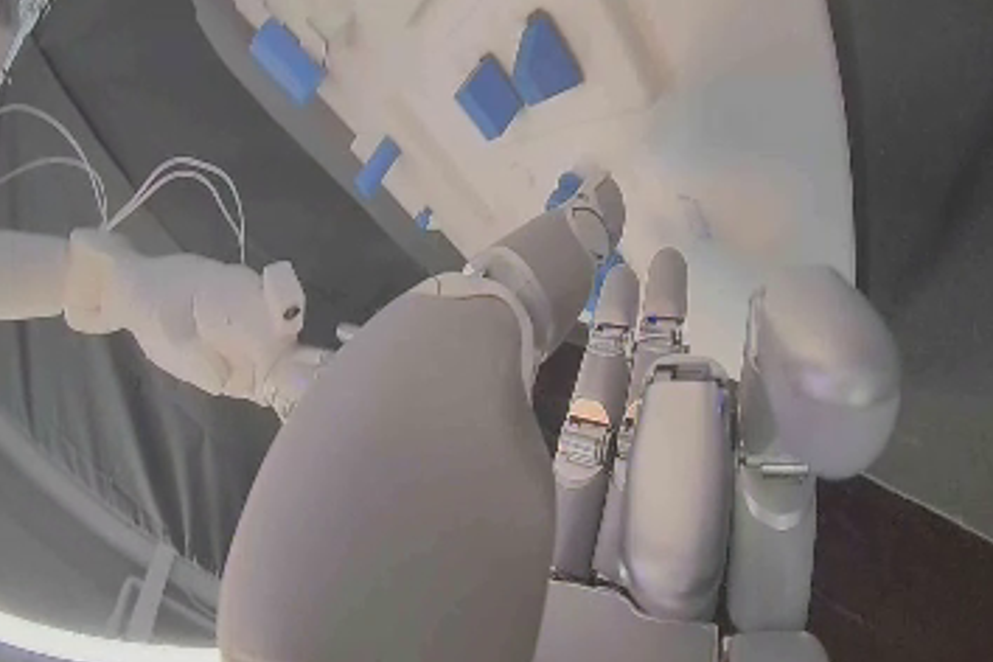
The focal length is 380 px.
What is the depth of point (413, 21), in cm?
14.5
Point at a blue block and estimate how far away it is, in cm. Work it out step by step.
Location: (489, 96)
Opposite edges: (471, 73), (510, 125)
Apparent size = √((510 - 471)² + (125 - 73)²) = 65 px
True size ≈ 2.2 cm
Distance = focal length × true size / apparent size = 380 × 2.2 / 65 = 12.9 cm
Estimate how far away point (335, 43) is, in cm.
18.3
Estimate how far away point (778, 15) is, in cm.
6.2
